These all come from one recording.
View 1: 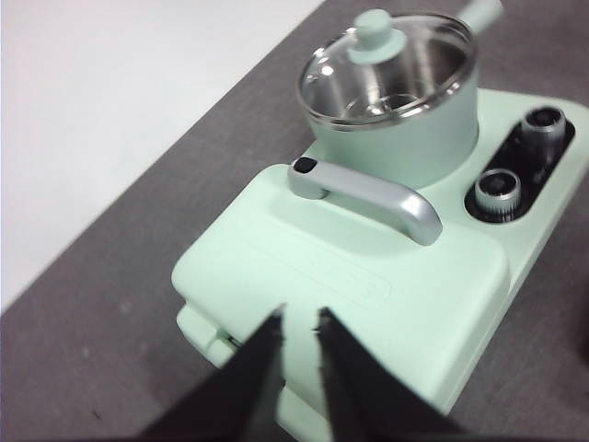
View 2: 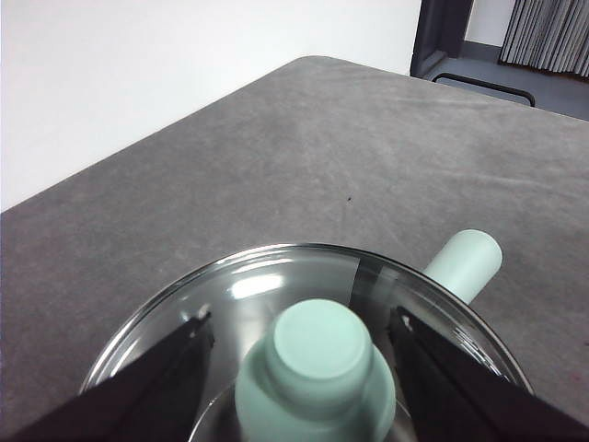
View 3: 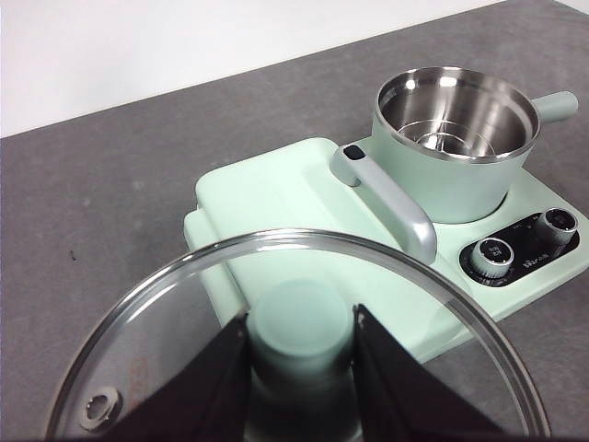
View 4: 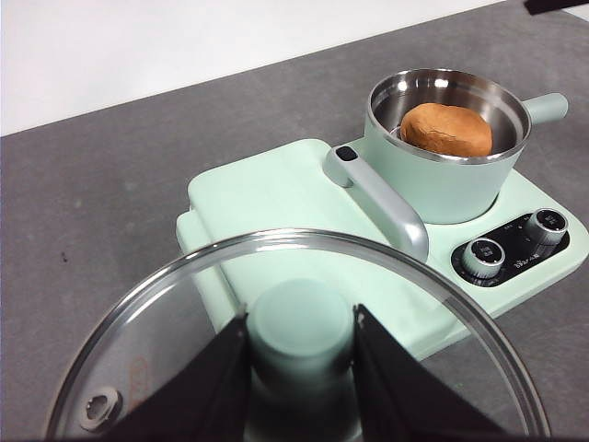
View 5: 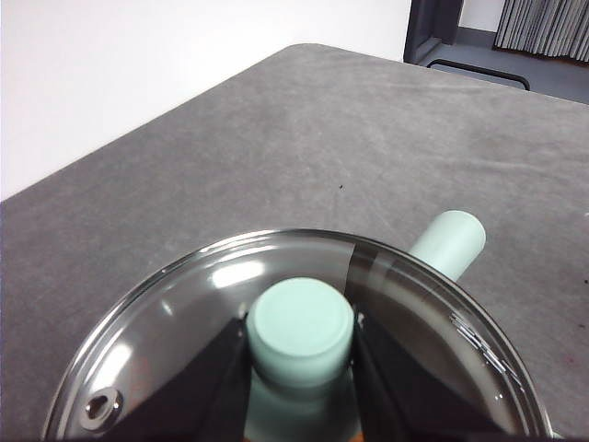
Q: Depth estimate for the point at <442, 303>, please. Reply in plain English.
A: The range from the camera to the point at <442, 303> is 17.5 centimeters.
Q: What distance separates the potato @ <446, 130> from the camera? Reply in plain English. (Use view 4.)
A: Along the camera's viewing axis, the potato @ <446, 130> is 40.6 centimeters out.
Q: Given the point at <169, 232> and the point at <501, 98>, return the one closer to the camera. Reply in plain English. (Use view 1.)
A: Of the point at <169, 232> and the point at <501, 98>, the shallower in depth is the point at <501, 98>.
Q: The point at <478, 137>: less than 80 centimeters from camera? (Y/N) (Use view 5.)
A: Y.
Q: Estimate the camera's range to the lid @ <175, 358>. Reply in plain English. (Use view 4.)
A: The lid @ <175, 358> has a depth from the camera of 16.8 centimeters.
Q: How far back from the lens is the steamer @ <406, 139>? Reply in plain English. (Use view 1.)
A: The camera sees the steamer @ <406, 139> at a depth of 34.0 centimeters.
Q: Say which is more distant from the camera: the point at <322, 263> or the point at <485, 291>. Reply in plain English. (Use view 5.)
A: Of the point at <322, 263> and the point at <485, 291>, the one farther from the camera is the point at <485, 291>.
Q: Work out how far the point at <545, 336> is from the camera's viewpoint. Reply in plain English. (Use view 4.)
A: The picture puts the point at <545, 336> at a depth of 40.7 centimeters.
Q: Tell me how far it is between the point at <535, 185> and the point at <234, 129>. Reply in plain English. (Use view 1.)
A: The segment joining the point at <535, 185> and the point at <234, 129> has a length of 45.9 centimeters.
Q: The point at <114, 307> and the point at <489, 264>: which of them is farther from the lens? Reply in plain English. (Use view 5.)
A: Comparing the point at <114, 307> with the point at <489, 264>, the object at greater depth is the point at <489, 264>.
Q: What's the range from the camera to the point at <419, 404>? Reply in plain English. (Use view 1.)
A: Looking through the camera, the point at <419, 404> is about 7.4 centimeters away.
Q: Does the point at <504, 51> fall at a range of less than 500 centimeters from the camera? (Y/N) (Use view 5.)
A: Y.
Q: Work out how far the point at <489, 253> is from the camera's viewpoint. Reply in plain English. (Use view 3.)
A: The camera sees the point at <489, 253> at a depth of 38.0 centimeters.
